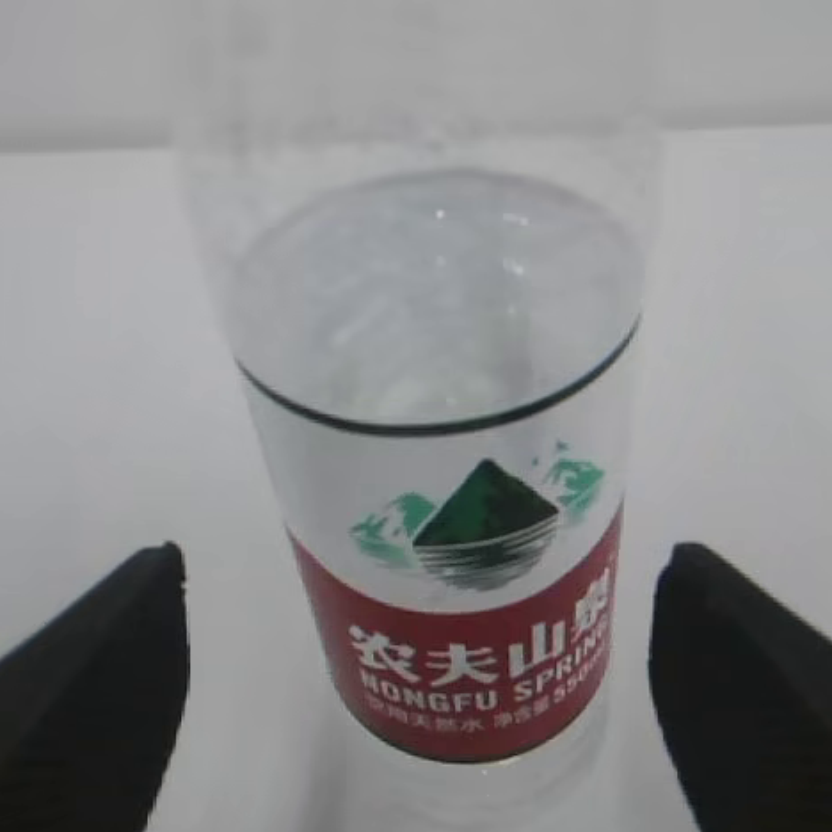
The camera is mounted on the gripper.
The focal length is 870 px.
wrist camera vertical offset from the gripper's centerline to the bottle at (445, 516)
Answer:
up 0.9 cm
